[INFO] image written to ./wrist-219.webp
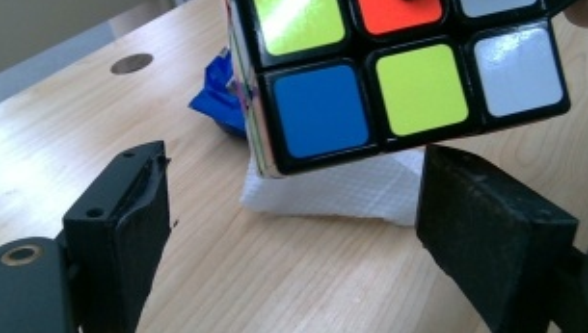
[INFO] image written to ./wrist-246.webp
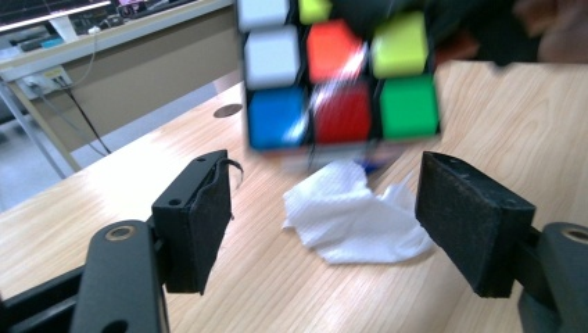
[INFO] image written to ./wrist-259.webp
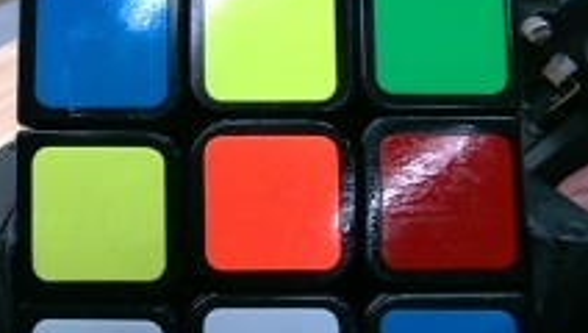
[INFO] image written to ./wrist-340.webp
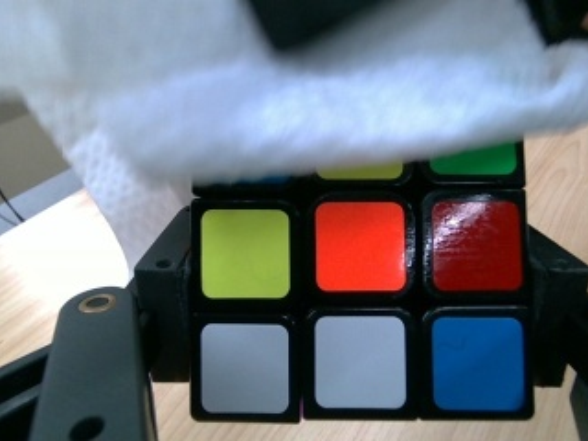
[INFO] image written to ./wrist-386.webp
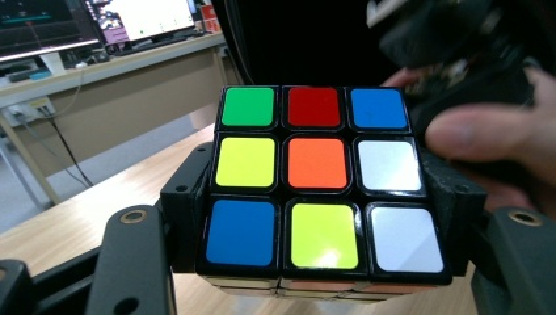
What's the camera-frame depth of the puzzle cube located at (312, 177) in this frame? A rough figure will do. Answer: Somewhere near 8 cm.
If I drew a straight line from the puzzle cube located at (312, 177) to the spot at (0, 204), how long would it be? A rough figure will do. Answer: Roughly 248 cm.
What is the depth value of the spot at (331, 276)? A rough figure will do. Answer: Approximately 7 cm.
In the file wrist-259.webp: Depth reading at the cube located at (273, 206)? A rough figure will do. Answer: Looks like 8 cm.
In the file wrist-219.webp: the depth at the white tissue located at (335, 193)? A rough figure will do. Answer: About 24 cm.
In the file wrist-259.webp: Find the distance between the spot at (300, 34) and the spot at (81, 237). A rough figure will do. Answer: The distance is about 4 cm.
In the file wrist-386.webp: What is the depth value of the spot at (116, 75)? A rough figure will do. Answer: Somewhere near 145 cm.
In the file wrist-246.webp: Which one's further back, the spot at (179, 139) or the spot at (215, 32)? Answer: the spot at (215, 32)
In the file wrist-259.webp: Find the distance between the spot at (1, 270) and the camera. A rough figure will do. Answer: It's 7 cm away.
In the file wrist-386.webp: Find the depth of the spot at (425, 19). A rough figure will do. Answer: 14 cm.
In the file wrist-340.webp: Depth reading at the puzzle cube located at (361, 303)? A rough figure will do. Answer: About 7 cm.
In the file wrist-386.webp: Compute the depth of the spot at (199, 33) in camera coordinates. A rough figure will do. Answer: Depth: 197 cm.
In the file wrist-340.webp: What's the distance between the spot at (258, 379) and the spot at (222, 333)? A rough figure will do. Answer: Approximately 1 cm.
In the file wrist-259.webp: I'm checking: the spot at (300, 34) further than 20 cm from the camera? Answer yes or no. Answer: No.
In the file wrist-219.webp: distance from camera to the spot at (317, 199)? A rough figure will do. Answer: About 24 cm.
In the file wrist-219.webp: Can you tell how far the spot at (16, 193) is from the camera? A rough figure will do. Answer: It's 30 cm away.
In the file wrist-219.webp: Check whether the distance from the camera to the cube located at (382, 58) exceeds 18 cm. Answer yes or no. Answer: No.
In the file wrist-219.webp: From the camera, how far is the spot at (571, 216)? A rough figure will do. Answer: The camera is 7 cm from the spot at (571, 216).
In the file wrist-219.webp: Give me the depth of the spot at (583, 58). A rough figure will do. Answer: 34 cm.
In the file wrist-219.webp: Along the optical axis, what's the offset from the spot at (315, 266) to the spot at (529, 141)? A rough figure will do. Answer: 6 cm more distance.
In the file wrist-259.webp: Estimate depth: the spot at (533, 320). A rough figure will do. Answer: It's 8 cm away.
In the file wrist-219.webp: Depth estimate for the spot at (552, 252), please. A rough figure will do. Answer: 7 cm.
